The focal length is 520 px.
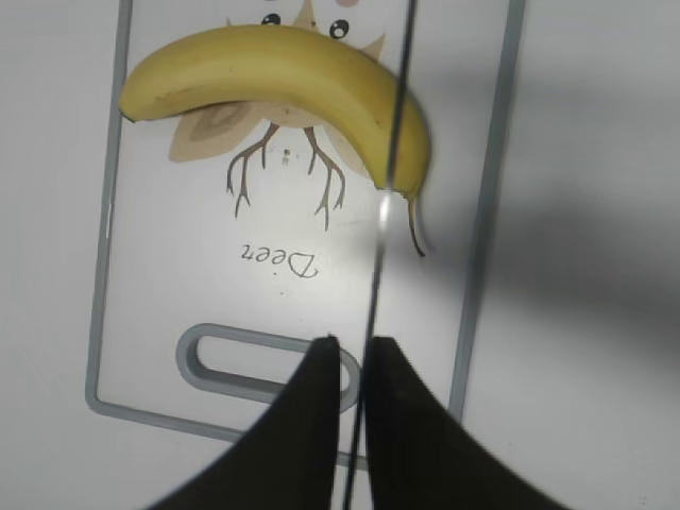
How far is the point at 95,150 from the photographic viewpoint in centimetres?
29.8

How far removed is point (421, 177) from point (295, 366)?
12.6 cm

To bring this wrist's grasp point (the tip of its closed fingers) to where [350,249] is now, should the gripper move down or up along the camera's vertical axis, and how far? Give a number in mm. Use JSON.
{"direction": "up", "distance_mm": 27}

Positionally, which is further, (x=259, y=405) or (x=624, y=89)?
(x=259, y=405)

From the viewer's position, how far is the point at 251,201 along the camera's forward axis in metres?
0.283

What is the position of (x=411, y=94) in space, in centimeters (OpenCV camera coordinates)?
(3.4, -7.4, 26.7)

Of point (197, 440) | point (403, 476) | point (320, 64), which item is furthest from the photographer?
point (197, 440)

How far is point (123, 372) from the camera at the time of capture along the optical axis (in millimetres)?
309

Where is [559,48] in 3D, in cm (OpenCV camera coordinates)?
(10.7, -9.5, 26.2)

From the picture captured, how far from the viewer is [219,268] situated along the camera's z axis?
11.48 inches

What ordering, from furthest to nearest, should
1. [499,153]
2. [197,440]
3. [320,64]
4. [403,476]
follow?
[197,440] > [499,153] > [320,64] > [403,476]

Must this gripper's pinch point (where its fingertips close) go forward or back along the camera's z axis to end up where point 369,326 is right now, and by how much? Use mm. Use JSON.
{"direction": "forward", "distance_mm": 163}

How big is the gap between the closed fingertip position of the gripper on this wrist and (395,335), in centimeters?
16.4

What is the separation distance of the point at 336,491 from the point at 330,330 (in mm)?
98

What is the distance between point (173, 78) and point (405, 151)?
4.40 inches

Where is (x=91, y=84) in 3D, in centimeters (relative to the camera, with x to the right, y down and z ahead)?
(-14.2, -8.7, 29.6)

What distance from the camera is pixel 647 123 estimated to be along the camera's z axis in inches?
10.20

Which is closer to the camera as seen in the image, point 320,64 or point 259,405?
point 320,64

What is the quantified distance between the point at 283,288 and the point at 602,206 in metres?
0.171

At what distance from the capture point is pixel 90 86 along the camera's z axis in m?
0.296

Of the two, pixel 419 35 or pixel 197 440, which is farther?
pixel 197 440

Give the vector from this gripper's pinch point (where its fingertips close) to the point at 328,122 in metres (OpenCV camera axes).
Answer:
(-0.010, -0.088, 0.130)

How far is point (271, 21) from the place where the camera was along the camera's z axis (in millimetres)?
278

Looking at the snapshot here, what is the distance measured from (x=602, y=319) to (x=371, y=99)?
0.163m

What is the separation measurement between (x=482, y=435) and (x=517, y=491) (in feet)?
0.787

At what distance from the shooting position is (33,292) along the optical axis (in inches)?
12.47

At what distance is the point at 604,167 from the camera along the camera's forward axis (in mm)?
263
